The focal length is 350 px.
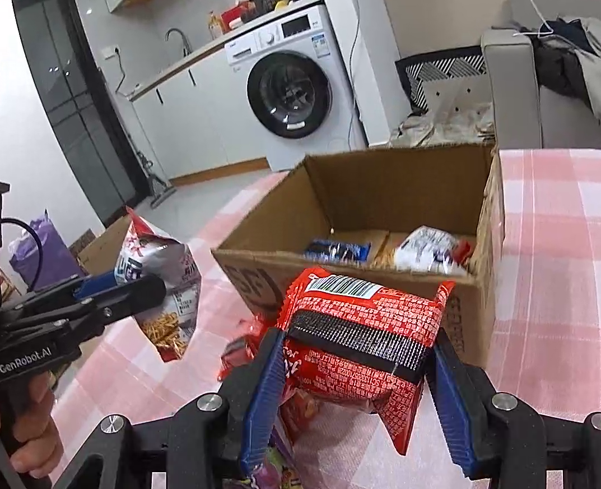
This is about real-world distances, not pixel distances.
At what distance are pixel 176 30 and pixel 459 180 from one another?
3.433 m

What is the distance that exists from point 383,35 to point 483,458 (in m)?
2.566

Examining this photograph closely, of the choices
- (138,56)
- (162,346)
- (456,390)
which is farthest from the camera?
(138,56)

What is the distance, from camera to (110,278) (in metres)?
0.244

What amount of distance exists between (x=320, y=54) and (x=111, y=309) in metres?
1.985

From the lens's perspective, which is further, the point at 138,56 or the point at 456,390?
the point at 138,56

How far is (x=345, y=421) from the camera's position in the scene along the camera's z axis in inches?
9.20

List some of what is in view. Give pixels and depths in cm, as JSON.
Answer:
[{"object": "white bag", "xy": [185, 307], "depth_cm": 24.9}, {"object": "box", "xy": [396, 184], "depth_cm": 34.5}, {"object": "red snack packet", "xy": [368, 330], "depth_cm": 11.1}]

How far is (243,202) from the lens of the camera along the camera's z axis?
0.698m

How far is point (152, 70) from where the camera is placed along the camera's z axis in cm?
290.3

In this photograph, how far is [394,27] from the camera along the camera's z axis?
7.315 feet

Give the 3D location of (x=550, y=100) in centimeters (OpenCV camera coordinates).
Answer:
(117.6, -72.2, 123.4)

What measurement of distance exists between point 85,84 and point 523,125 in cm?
334.0

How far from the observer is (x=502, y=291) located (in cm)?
27.0

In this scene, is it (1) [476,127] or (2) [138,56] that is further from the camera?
(2) [138,56]

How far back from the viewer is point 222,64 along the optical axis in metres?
2.145

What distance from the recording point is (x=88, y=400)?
1.182 feet

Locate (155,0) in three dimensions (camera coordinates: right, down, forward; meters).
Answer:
(-1.566, -2.408, 2.582)
